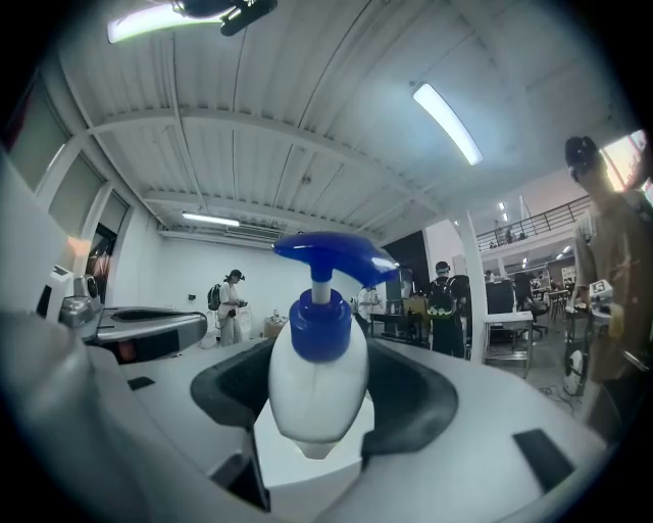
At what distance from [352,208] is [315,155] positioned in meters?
1.346

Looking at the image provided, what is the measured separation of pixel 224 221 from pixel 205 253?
1.505 m

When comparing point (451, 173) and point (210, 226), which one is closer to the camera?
point (451, 173)

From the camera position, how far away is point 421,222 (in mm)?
2745

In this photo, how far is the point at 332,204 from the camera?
2.738 metres

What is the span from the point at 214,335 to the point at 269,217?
2832 millimetres

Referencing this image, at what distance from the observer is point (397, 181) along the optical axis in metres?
1.852

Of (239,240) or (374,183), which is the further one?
(239,240)

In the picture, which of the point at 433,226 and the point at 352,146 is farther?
the point at 433,226

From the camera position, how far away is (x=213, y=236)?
10.360 ft

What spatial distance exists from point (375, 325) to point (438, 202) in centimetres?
294.0

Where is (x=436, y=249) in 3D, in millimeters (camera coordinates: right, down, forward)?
(2446, -311, 2932)

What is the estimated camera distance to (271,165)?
1828 mm

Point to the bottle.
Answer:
(318, 393)

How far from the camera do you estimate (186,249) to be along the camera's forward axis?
3.136 metres

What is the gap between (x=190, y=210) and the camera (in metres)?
2.516

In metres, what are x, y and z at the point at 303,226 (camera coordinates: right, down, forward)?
(-0.492, -0.888, 3.546)

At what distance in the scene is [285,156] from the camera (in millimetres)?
1701
